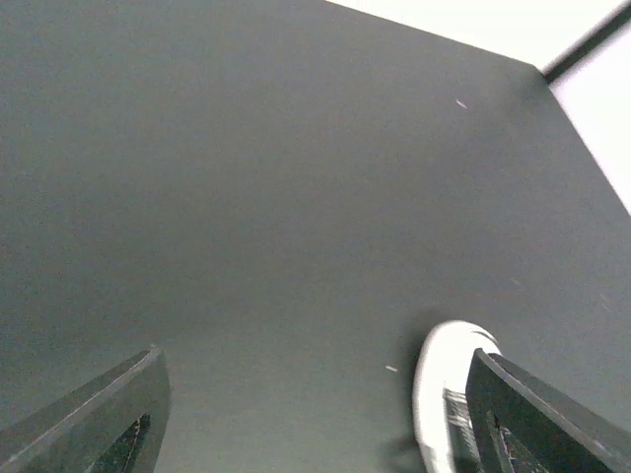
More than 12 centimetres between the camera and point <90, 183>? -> Yes.
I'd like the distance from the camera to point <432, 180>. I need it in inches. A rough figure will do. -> 16 inches.
